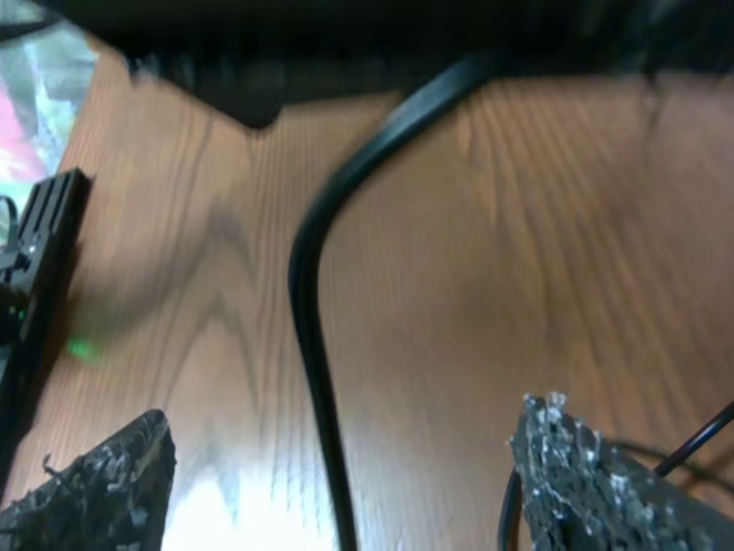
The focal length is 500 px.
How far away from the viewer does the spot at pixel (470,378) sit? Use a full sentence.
The camera sees the spot at pixel (470,378) at a depth of 29.2 cm.
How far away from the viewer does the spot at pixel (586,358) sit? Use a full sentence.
The camera sees the spot at pixel (586,358) at a depth of 28.1 cm.
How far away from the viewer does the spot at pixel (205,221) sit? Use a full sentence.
The camera sees the spot at pixel (205,221) at a depth of 44.2 cm.
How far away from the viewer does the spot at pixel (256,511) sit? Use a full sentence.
The camera sees the spot at pixel (256,511) at a depth of 28.0 cm.
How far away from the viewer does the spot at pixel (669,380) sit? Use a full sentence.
The camera sees the spot at pixel (669,380) at a depth of 26.4 cm.
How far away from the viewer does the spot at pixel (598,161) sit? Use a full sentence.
The camera sees the spot at pixel (598,161) at a depth of 35.7 cm.
